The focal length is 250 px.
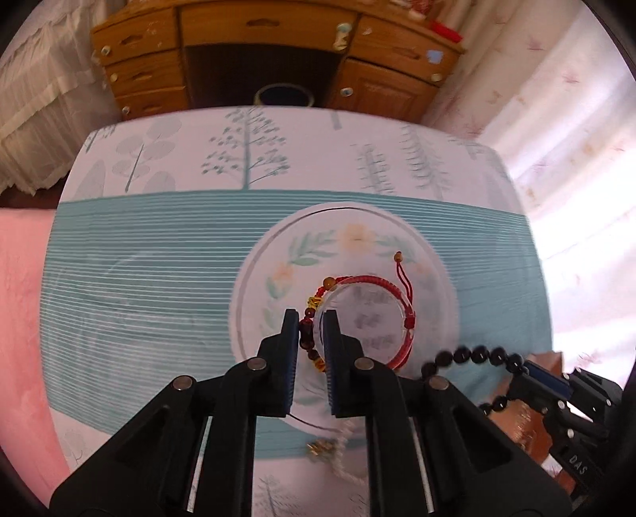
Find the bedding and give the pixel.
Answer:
(20, 298)

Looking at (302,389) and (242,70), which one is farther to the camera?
(242,70)

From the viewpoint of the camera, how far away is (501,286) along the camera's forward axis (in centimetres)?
22.6

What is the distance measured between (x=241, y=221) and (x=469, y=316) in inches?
9.44

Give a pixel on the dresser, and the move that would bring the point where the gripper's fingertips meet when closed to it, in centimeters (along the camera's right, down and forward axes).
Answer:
(254,51), offset (-16.9, -62.3, 40.3)

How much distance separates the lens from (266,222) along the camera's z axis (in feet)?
0.66

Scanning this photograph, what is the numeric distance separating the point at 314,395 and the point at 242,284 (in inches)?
3.99

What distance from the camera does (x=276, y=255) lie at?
19.4 centimetres

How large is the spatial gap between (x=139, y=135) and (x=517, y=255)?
513mm

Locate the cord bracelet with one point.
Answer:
(370, 282)

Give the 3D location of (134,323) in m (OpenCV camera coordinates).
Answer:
(-0.143, 0.059, 0.152)

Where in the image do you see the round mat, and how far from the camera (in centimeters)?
(433, 278), 21.2 centimeters

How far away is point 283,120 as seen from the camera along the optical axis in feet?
0.81

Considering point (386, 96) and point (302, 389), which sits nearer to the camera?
point (302, 389)

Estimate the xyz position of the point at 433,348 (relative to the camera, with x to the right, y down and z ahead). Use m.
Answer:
(0.110, 0.089, 0.188)

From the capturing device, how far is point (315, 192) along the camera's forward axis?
0.22 m

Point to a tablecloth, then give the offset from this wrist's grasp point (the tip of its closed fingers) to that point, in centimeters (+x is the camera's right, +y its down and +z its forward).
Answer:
(159, 278), offset (-12.3, -1.2, 3.8)

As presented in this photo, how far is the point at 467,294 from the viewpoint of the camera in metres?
0.21

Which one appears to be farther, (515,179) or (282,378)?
(515,179)

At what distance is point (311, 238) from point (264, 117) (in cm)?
15.7

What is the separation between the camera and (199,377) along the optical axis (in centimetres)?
15.0

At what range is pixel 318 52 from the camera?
0.55 metres
